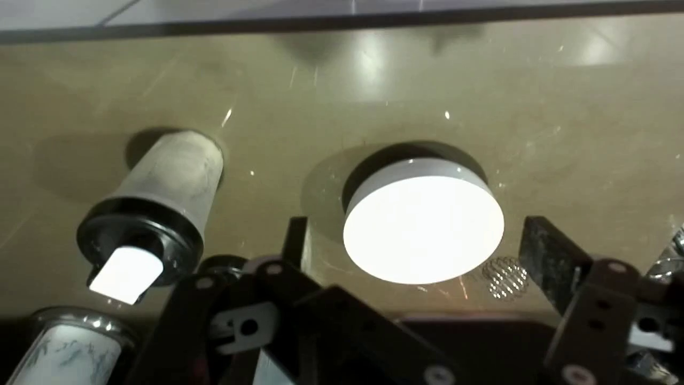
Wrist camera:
distance from the spot near x=173, y=174 to the spot at pixel x=318, y=253, in centimeters? Reply in plain English.
Answer: Roughly 24.2 cm.
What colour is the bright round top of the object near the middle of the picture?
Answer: White
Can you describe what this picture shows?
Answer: A gripper reaches over a shiny beige-brown surface holding a round object with a bright top and a container with a dark collar, with another container partly in view at the lower left.
Depth of the spot near x=173, y=174 from the viewer, in centimeters? Reply in plain English.
Answer: It's 35.5 cm away.
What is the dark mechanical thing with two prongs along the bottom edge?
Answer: A robot gripper
